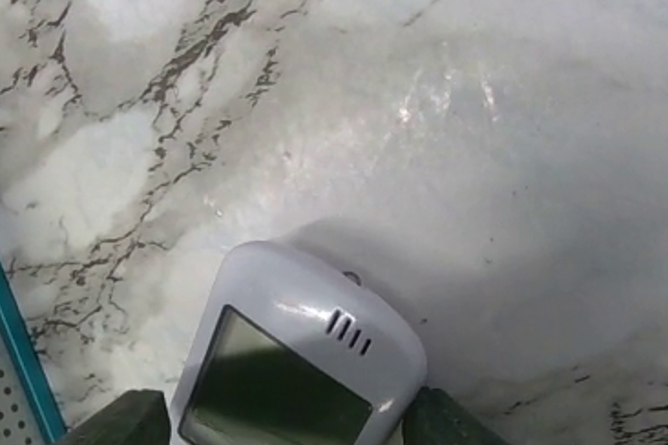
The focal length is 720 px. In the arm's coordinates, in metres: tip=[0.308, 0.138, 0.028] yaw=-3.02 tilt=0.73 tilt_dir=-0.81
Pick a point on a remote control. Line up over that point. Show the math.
Remote control: pixel (274, 420)
Going straight down, the gripper lands at: (285, 408)
Error right in the image ≈ 0.001 m
Error up in the image ≈ 0.000 m
Image right, in the arm's axes = (cos(yaw), sin(yaw)) = (cos(-3.02), sin(-3.02)) = (-0.993, -0.121)
Image up, in the arm's axes = (-sin(yaw), cos(yaw)) = (0.121, -0.993)
Move = error right × image right + error up × image up = 0.001 × (-0.993, -0.121) + 0.000 × (0.121, -0.993) = (-0.001, 0.000) m
New position = tip + move = (0.308, 0.138) + (-0.001, 0.000) = (0.307, 0.138) m
Distance to move = √((-0.001)² + 0.000²) = 0.001 m
Lined up before moving (within 0.02 m)? 0.001 < 0.02, so yes
